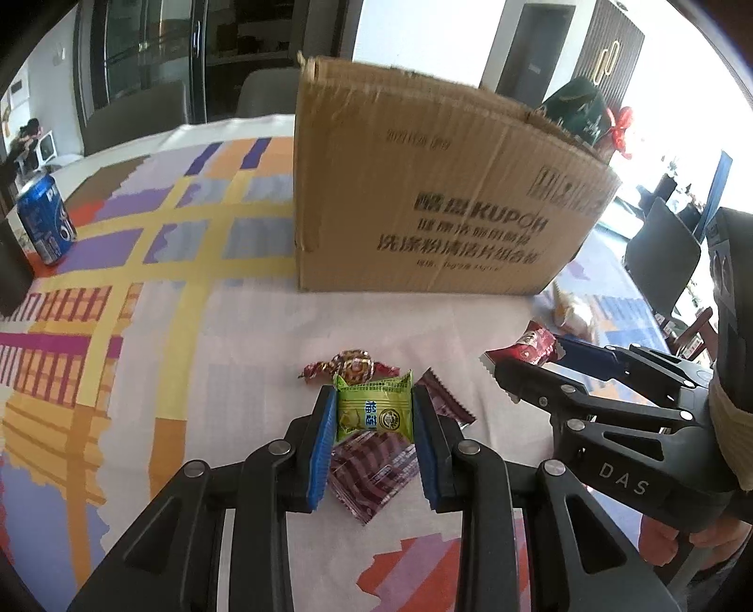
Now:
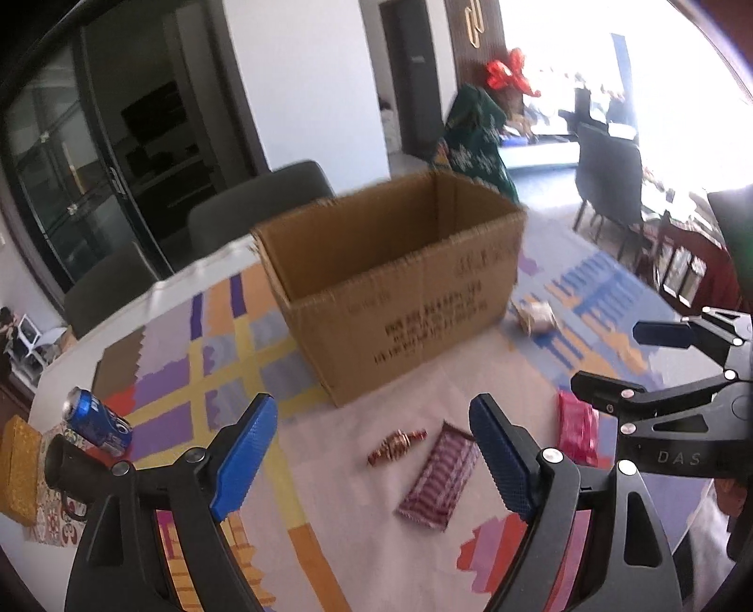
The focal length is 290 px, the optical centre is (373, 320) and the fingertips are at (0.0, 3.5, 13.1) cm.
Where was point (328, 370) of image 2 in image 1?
[312, 213]
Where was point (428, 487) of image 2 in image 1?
[370, 450]
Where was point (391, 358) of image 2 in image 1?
[399, 253]
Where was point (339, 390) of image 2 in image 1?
[313, 257]
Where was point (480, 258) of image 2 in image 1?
[563, 187]
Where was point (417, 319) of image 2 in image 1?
[459, 214]
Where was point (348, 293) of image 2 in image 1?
[398, 106]
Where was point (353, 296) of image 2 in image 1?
[403, 115]
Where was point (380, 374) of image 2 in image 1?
[375, 268]
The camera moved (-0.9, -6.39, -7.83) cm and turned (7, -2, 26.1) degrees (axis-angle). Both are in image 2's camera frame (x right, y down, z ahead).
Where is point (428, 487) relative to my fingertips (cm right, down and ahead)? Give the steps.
Match in image 1: (370, 450)
Lens distortion: too large to triangulate
Estimated depth ≈ 21.8 cm
Right of the camera ≈ 4.8 cm
Down from the camera ≈ 14.5 cm
Offset = (right, down, depth) − fingertips = (4.8, 14.5, 21.8) − (0.0, 3.5, 13.1) = (4.8, 11.0, 8.7) cm
Would the fingertips close on that exact spot? no
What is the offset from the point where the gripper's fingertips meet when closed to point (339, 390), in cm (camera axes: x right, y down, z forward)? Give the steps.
Match in image 1: (313, 257)
Lens distortion: small
Without the rotation = (313, 257) rotated by (-7, 2, -26.1) degrees = (311, 322)
Disparity in y = 322 − 390 = -68 px
Pixels from centre = 322 − 320 = 2 px
Depth = (focal length × move down − pixels from centre × move ahead) ÷ disparity = (290 × (-6.39) − 2 × (-7.83)) ÷ (-68) = (-1853.1 − (-15.66)) ÷ (-68) = -1837.44 ÷ (-68) = 27.0 cm
Right of the camera = (x − centre x) × depth ÷ focal length = (339 − 373) × 27.0 ÷ 290 = -3.2 cm
Down from the camera = (y − centre y) × depth ÷ focal length = (390 − 320) × 27.0 ÷ 290 = 6.5 cm
Offset = (right, down, depth) − fingertips = (-3.2, 6.5, 27.0) − (0.0, 3.5, 13.1) = (-3.2, 3.0, 13.9) cm
Would the fingertips close on that exact spot? no
